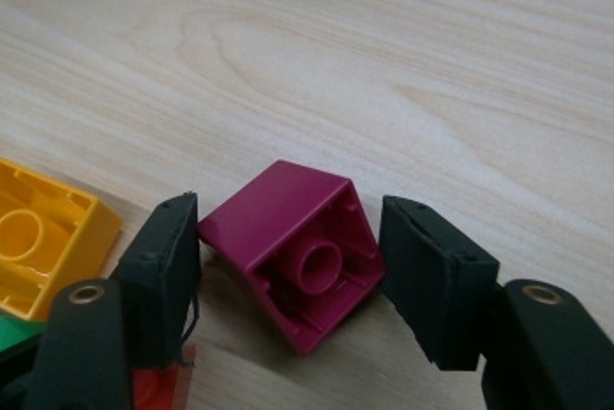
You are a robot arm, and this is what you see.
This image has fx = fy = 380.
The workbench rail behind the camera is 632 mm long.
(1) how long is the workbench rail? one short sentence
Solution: The workbench rail is 632 mm long.
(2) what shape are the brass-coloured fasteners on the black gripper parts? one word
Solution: Round
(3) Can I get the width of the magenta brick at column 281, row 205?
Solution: 0.030 meters
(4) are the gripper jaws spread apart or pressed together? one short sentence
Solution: The jaws are spread apart.
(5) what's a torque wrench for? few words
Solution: Tightening fasteners to a set torque
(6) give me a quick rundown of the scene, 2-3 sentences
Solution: A magenta toy brick sits on a light wood-grain surface between two black gripper fingers, with its hollow side facing the camera. A yellow brick is partly in view on the left, with bits of green and red pieces below it.
